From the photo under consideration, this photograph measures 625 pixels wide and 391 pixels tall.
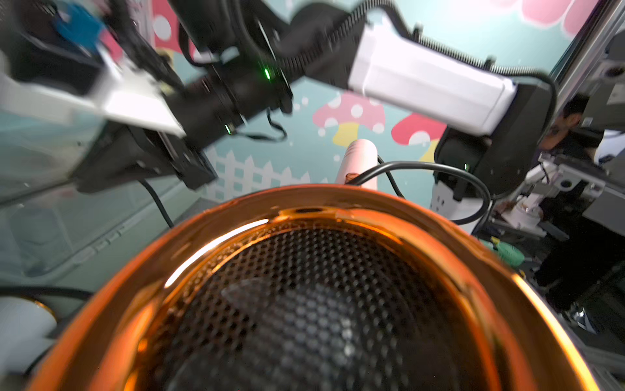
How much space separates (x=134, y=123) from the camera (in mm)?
162

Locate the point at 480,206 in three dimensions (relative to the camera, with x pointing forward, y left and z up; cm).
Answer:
(32.0, -24.2, -2.3)

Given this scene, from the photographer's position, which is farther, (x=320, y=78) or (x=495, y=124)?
(x=495, y=124)

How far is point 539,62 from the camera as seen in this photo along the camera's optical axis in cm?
50.1

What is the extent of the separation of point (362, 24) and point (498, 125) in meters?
0.199

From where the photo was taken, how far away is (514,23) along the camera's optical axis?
475mm

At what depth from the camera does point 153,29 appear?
54.2cm

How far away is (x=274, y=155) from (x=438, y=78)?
493mm

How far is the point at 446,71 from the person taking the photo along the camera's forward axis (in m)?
0.232

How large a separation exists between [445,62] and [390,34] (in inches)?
2.60

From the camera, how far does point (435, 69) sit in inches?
9.11

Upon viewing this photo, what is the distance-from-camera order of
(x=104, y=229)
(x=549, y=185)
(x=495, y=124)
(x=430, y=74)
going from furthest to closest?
(x=549, y=185)
(x=104, y=229)
(x=495, y=124)
(x=430, y=74)

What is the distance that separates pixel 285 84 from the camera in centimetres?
21.3

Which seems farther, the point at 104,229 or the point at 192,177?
the point at 104,229

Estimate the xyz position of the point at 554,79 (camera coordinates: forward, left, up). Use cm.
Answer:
(49.8, -54.7, 23.7)

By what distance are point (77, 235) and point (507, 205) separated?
163.0cm

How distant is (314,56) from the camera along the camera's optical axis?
20.1 centimetres

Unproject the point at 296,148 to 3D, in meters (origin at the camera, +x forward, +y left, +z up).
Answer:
(0.644, 0.055, 0.114)

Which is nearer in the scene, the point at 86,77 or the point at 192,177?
the point at 86,77

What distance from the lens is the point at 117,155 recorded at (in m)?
0.182

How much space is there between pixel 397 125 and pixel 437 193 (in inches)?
12.52

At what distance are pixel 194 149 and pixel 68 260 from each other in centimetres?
29.4

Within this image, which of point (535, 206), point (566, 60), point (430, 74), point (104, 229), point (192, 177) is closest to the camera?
point (192, 177)
